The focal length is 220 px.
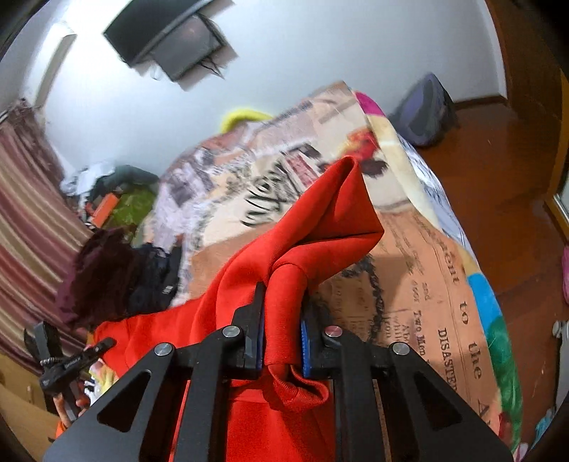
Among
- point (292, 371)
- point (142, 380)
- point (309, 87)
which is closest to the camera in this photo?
point (142, 380)

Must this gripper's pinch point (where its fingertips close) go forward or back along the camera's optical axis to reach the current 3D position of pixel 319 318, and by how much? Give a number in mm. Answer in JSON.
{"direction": "back", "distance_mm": 43}

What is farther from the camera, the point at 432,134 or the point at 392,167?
the point at 432,134

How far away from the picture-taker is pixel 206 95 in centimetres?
113.0

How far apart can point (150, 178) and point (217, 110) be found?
78.3 centimetres

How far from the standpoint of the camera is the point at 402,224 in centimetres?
25.0

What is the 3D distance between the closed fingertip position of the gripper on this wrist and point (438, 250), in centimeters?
19.2

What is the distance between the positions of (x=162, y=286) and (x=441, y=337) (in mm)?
492

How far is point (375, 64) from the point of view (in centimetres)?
92.9

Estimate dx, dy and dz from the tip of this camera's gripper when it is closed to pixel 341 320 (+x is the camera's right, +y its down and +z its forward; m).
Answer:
(0.058, 0.041, 0.055)

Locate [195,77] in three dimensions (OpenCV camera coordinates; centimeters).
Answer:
(-50.8, -99.3, 102.4)

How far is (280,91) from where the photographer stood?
113.3cm

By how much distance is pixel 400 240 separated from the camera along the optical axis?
0.738 feet

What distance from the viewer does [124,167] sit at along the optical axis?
1.320 metres

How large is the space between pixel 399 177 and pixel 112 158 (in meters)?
2.016

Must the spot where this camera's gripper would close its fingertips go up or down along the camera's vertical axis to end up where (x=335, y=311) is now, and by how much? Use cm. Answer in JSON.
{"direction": "down", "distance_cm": 3.3}

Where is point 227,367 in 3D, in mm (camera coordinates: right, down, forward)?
(-17, 44, 63)

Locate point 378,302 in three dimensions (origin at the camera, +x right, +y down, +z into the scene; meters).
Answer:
(0.097, 0.063, 0.186)

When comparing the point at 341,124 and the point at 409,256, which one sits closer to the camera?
the point at 409,256

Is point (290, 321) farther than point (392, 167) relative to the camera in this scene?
No

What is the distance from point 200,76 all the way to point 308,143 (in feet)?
3.437

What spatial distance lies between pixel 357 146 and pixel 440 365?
1.511 ft

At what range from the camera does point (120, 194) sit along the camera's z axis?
1331 millimetres

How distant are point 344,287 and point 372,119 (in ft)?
1.645

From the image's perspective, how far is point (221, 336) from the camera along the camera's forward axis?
7.2cm

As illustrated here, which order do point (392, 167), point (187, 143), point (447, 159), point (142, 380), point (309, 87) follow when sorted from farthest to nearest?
point (187, 143), point (309, 87), point (447, 159), point (392, 167), point (142, 380)

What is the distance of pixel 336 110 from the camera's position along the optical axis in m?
0.522
